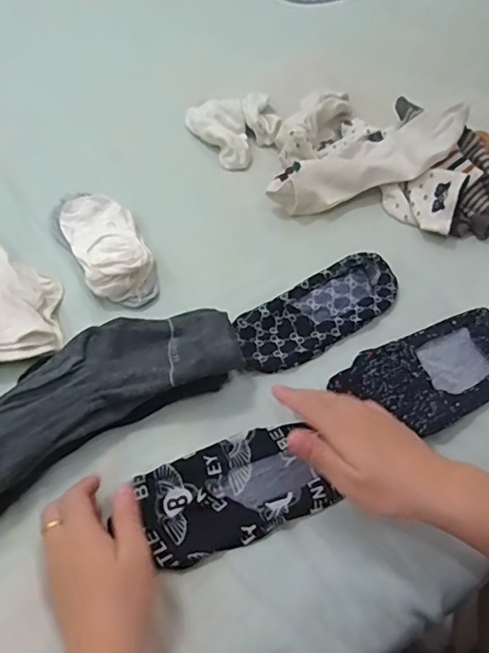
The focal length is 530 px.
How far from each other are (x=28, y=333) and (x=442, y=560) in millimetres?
396

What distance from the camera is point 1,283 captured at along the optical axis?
53.8 cm

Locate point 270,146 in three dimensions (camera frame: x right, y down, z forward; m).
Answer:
(0.036, -0.229, 0.695)

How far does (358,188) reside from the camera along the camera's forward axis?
615 mm

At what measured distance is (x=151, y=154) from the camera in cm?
70.2

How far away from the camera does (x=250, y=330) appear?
1.671 feet

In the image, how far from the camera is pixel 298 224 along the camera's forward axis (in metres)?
0.623

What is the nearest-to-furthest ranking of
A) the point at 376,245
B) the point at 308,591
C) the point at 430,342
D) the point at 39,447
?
the point at 308,591
the point at 39,447
the point at 430,342
the point at 376,245

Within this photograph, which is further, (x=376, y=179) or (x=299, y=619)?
(x=376, y=179)

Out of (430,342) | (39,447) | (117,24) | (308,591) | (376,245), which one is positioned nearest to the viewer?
(308,591)

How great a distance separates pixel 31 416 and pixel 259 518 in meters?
0.196

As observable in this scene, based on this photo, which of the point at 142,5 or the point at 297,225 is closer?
the point at 297,225

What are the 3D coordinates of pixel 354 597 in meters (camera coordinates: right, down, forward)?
(0.079, 0.193, 0.369)

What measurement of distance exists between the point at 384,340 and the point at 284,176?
0.770 feet

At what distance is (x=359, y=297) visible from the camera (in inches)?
21.00

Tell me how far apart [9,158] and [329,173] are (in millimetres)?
404

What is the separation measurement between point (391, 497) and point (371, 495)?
0.49 inches

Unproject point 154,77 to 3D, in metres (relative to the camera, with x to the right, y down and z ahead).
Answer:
(-0.132, -0.371, 0.826)

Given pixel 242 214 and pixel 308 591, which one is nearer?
pixel 308 591

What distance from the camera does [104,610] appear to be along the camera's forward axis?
1.068 ft

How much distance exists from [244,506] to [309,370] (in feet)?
0.465

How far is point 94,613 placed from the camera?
1.060ft

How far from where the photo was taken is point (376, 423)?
15.36 inches
